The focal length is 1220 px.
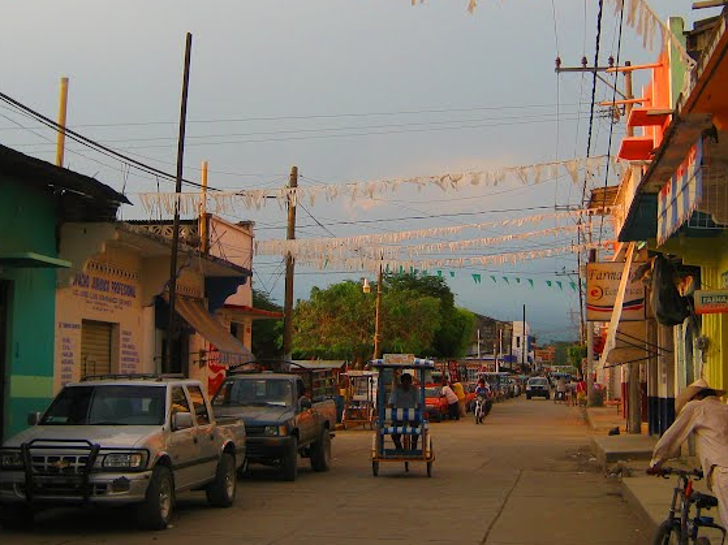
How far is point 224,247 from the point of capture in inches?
1329

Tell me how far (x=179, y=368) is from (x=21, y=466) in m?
16.4

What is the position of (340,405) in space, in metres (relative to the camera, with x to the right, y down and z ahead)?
(-0.76, 4.30, 40.08)

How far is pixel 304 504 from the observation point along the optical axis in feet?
57.7

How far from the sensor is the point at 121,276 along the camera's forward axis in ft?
85.8

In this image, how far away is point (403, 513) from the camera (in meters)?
16.4

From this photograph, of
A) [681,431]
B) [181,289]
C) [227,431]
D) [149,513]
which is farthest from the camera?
[181,289]

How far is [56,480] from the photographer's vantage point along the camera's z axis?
1377 centimetres

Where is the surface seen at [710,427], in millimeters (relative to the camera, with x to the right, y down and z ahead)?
(2530, 1128, 8974)

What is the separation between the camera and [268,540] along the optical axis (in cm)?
1345

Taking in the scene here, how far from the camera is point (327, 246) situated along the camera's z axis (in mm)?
30812

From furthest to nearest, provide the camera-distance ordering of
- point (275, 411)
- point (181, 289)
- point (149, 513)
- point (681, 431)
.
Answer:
point (181, 289) → point (275, 411) → point (149, 513) → point (681, 431)

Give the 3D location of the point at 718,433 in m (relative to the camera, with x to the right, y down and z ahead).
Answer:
(2.57, 1.17, 8.92)

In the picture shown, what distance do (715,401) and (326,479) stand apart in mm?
13632

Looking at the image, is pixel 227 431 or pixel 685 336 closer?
pixel 227 431

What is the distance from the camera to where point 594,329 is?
5779 centimetres

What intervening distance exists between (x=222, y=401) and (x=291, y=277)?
1513 cm

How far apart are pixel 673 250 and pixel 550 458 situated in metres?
9.43

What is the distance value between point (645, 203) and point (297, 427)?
7.38 metres

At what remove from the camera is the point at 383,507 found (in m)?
17.0

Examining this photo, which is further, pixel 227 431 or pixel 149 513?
pixel 227 431

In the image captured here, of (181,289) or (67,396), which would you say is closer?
(67,396)

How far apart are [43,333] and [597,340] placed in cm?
4090
